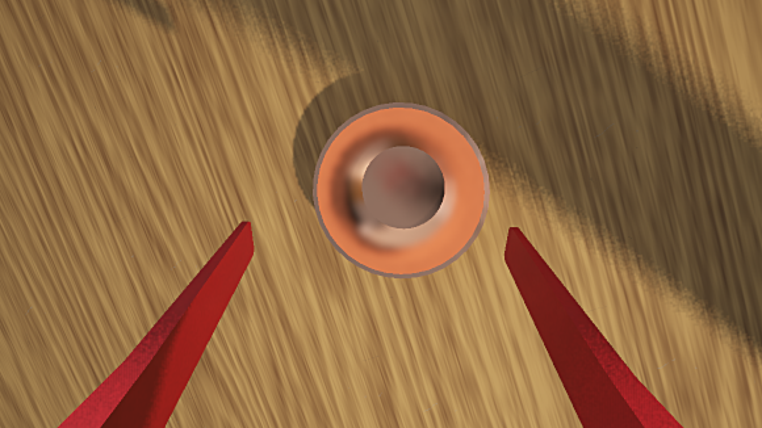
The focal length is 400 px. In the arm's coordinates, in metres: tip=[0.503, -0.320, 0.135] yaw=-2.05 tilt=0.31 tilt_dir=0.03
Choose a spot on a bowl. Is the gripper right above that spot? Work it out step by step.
Bowl: at (401, 191)
Going straight down, the gripper lands at: (413, 185)
Error right in the image ≈ -0.008 m
Error up in the image ≈ -0.004 m
Image right, in the arm's axes = (cos(yaw), sin(yaw)) = (cos(-2.05), sin(-2.05)) = (-0.461, -0.887)
Image up, in the arm's axes = (-sin(yaw), cos(yaw)) = (0.887, -0.461)
Move = error right × image right + error up × image up = -0.008 × (-0.461, -0.887) + (-0.004) × (0.887, -0.461) = (0.000, 0.009) m
New position = tip + move = (0.503, -0.320) + (0.000, 0.009) = (0.503, -0.311) m
Distance to move = √(0.000² + 0.009²) = 0.009 m
Lined up (within 0.02 m)? 0.009 < 0.02, so yes
